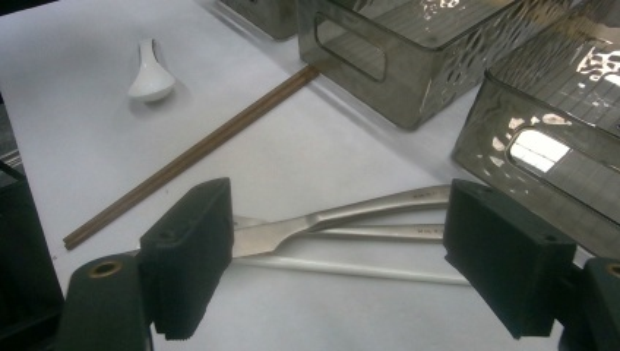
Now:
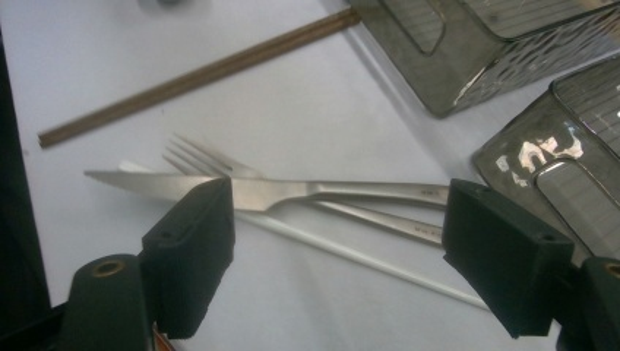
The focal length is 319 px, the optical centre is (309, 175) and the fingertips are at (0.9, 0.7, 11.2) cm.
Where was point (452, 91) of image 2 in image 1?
[414, 105]
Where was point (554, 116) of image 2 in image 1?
[505, 98]
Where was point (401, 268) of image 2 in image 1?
[415, 272]
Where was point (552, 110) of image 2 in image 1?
[500, 94]
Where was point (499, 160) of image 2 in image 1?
[475, 150]
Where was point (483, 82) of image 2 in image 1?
[436, 90]
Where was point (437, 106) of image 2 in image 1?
[406, 121]
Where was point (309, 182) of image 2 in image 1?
[308, 215]
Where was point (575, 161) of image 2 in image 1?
[535, 127]
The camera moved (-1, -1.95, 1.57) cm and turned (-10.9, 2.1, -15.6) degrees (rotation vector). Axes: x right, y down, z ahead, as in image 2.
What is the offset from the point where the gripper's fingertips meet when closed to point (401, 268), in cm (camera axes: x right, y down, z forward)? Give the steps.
Same point in image 1: (415, 272)
Lens distortion: small
With the camera's turn undone = (415, 272) rotated by (10.9, -2.1, 15.6) degrees = (378, 230)
Disparity in y = 230 − 268 = -38 px
Pixels from centre = 230 − 175 = 55 px
Depth = (focal length × move down − pixels from centre × move ahead) ÷ disparity = (319 × (-1.95) − 55 × 1.57) ÷ (-38) = (-622.05 − 86.35) ÷ (-38) = -708.4 ÷ (-38) = 18.6 cm
Right of the camera = (x − centre x) × depth ÷ focal length = (401 − 309) × 18.6 ÷ 319 = 5.4 cm
Down from the camera = (y − centre y) × depth ÷ focal length = (268 − 175) × 18.6 ÷ 319 = 5.4 cm
From the fingertips = (right, down, depth) − fingertips = (5.4, 5.4, 18.6) − (0.9, 0.7, 11.2) = (4.5, 4.7, 7.4) cm
If I closed now, would that point be between the fingertips? no
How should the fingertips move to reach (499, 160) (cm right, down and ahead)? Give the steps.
Same point in image 1: (475, 150)
Lens distortion: small
With the camera's turn undone = (475, 150) rotated by (10.9, -2.1, 15.6) degrees = (472, 134)
Disparity in x = 472 − 499 = -27 px
Pixels from centre = 472 − 309 = 163 px
Depth = (focal length × move right − pixels from centre × move ahead) ÷ disparity = (319 × (-1) − 163 × 1.57) ÷ (-27) = (-319 − 255.91) ÷ (-27) = -574.91 ÷ (-27) = 21.3 cm
Right of the camera ≈ 12.8 cm
Down from the camera ≈ -1.1 cm
From the fingertips = (right, down, depth) − fingertips = (12.8, -1.1, 21.3) − (0.9, 0.7, 11.2) = (11.9, -1.8, 10.1) cm
If I closed now, would that point be between the fingertips? no
